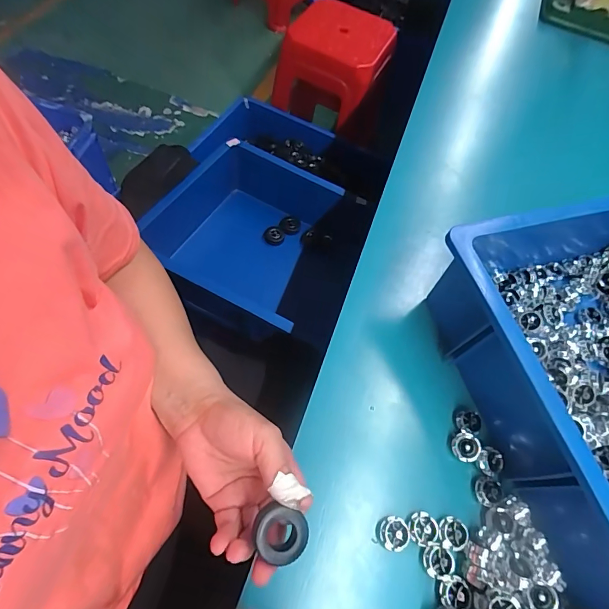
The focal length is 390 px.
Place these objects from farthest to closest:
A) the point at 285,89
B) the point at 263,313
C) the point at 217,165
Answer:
the point at 285,89, the point at 217,165, the point at 263,313

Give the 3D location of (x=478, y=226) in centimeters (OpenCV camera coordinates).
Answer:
(16.2, -7.2, 36.7)

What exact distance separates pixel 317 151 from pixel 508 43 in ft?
1.975

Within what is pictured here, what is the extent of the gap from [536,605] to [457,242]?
303mm

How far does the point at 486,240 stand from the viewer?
0.458 m

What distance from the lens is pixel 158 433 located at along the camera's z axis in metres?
0.360

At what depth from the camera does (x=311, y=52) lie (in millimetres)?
1236

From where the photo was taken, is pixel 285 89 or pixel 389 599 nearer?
pixel 389 599

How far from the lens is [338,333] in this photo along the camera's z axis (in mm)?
423

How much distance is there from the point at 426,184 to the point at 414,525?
40.4cm

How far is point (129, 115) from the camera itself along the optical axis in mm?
1935

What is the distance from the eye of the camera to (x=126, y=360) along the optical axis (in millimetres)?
266

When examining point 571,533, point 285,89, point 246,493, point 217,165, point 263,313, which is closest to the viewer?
point 246,493

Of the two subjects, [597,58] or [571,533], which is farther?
[597,58]

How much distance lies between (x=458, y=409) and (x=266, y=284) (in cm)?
49.6

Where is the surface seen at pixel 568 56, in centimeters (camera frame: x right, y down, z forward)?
(57.1, -53.7, 85.3)

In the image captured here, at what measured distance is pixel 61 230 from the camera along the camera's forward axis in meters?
0.228

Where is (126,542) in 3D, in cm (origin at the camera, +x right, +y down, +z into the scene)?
(-15.4, 20.7, 34.1)

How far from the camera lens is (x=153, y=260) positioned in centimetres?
40.1

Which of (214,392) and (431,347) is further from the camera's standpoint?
(431,347)

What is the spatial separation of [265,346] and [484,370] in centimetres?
34.6

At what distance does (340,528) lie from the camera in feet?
1.094

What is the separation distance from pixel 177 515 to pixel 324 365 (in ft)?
0.719
